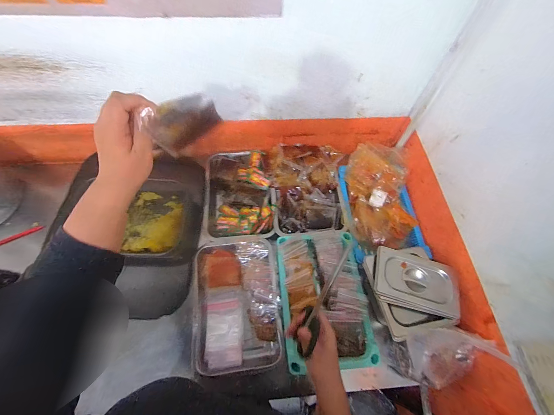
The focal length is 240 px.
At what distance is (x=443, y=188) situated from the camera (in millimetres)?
591

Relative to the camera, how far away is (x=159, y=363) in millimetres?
544

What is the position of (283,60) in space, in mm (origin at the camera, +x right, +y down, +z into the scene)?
(15, -334, 547)

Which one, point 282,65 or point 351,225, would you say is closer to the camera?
point 282,65

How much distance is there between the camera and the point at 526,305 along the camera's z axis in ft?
1.308

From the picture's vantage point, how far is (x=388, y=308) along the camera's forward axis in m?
0.515

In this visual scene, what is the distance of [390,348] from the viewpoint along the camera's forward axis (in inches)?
22.41

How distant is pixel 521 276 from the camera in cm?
40.7

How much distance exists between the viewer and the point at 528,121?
1.342ft

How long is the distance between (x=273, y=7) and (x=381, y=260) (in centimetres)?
56.0

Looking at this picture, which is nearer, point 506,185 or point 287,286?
point 506,185

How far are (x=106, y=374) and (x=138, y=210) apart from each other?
1.294 ft

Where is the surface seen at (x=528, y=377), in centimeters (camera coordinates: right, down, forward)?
(43.0, 29.2, 41.4)

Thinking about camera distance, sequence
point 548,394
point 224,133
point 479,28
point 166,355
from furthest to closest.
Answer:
point 224,133
point 166,355
point 479,28
point 548,394

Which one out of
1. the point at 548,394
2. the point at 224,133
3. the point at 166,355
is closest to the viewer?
the point at 548,394

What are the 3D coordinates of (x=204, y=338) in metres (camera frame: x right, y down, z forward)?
(-0.167, 0.300, 0.553)

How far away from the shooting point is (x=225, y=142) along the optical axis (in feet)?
2.483

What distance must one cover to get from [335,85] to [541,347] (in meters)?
0.633

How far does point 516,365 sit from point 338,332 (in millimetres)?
314

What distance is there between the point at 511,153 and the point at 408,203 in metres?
0.282

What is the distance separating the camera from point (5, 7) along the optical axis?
1.373 ft

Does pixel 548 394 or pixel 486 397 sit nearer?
pixel 548 394

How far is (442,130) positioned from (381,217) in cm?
25.5
